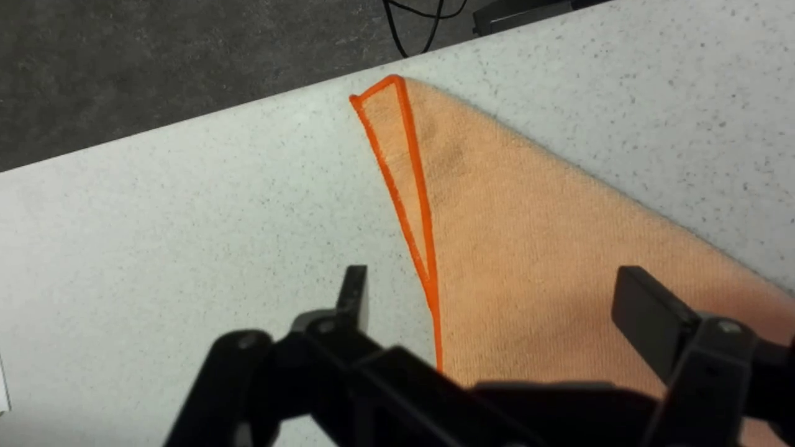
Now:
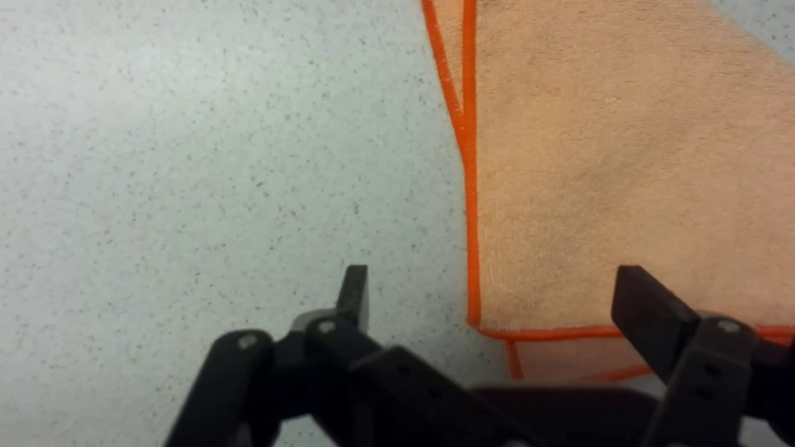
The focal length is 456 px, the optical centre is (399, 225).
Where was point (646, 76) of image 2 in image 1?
[577, 256]
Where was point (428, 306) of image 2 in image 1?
hidden
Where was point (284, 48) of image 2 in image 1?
[311, 234]
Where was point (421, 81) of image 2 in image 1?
[400, 256]
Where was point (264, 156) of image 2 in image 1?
[306, 306]
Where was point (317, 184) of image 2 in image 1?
hidden
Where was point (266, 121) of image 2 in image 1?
[305, 283]
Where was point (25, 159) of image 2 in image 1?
[184, 301]
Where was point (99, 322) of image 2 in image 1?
hidden
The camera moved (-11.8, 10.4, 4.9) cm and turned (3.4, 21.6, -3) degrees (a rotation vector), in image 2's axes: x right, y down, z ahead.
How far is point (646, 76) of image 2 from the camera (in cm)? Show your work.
In image 1: (577, 256)
Lens distortion: small
Corrected for the turn = (577, 256) rotated by (-3.4, -21.6, 3) degrees = (395, 285)
Disparity in x = 395 − 646 = -251 px
Pixels from centre = 395 − 399 = -4 px
Depth = (focal length × move right − pixels from centre × move ahead) / disparity = (456 × (-11.8) − (-4) × 4.9) / (-251) = (-5380.8 − (-19.6)) / (-251) = -5361.2 / (-251) = 21.4 cm
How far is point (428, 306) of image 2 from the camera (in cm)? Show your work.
In image 1: hidden, so can't triangulate
Depth ≈ 22.6 cm
